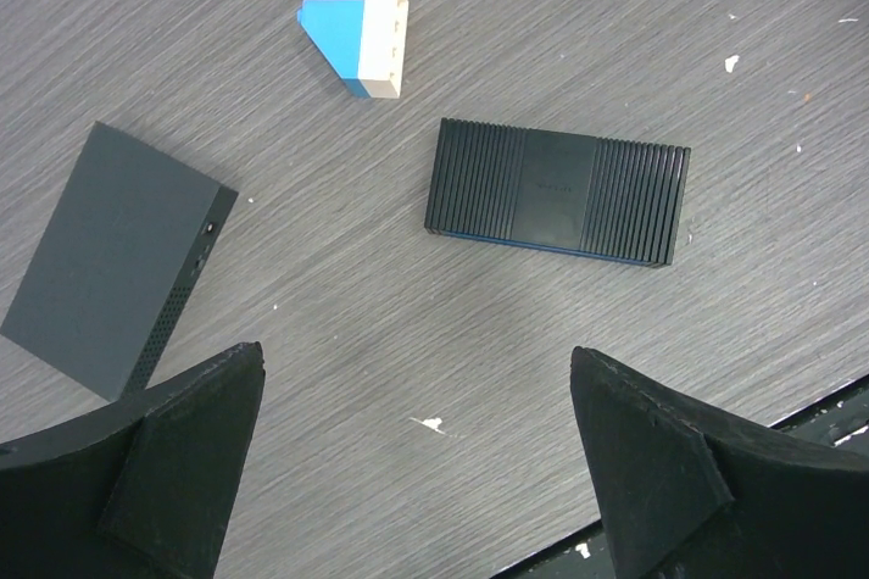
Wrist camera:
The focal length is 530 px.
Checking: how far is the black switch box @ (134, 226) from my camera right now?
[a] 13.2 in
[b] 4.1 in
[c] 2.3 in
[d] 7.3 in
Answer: a
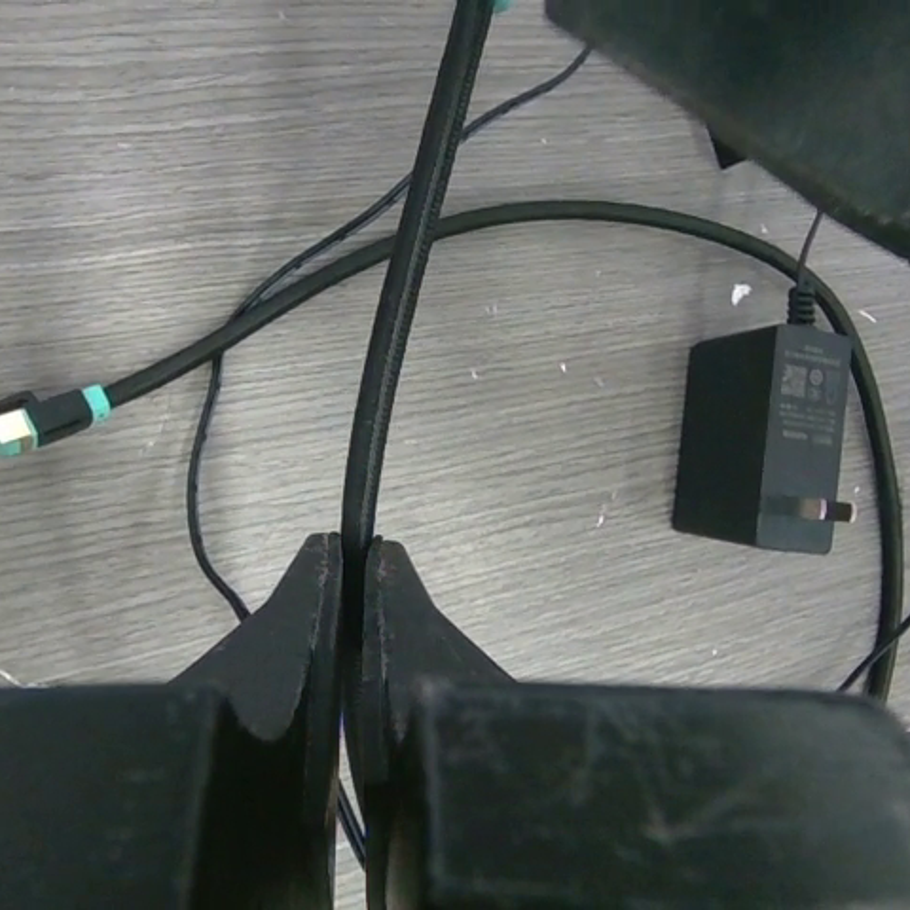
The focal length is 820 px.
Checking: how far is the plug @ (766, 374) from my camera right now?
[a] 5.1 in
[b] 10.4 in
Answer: b
